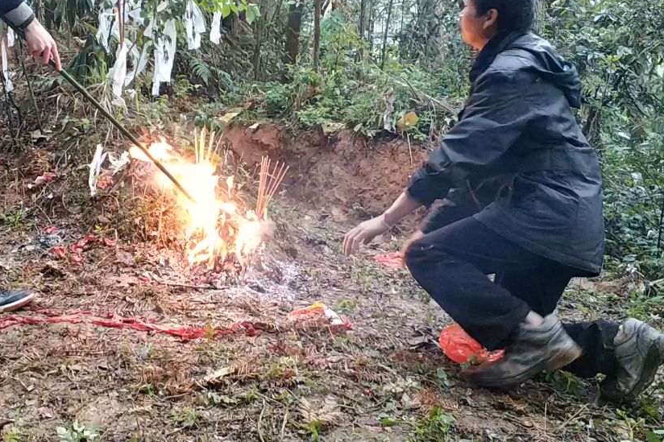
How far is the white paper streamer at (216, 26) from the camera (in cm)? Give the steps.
Endpoints: (216, 11), (215, 44)
Real size ≈ 28.8 cm
Size in the image = √((216 − 215)² + (44 − 11)²) = 33 px
Focal length ≈ 600 px
Depth = focal length × real size ÷ size in the image = 600 × 28.8 ÷ 33 = 523.6 cm
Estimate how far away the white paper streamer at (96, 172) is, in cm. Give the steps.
Endpoints: (101, 144), (89, 194)
Real size ≈ 37.1 cm
Size in the image = √((101 − 89)² + (194 − 144)²) = 51 px
Depth = focal length × real size ÷ size in the image = 600 × 37.1 ÷ 51 = 436.5 cm
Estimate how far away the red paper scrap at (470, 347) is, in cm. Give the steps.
Endpoints: (442, 330), (496, 360)
Real size ≈ 28.0 cm
Size in the image = √((496 − 442)² + (360 − 330)²) = 62 px
Depth = focal length × real size ÷ size in the image = 600 × 28.0 ÷ 62 = 271.0 cm
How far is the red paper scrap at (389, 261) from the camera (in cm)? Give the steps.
Endpoints: (374, 259), (402, 256)
Real size ≈ 21.4 cm
Size in the image = √((402 − 374)² + (259 − 256)²) = 28 px
Depth = focal length × real size ÷ size in the image = 600 × 21.4 ÷ 28 = 458.6 cm
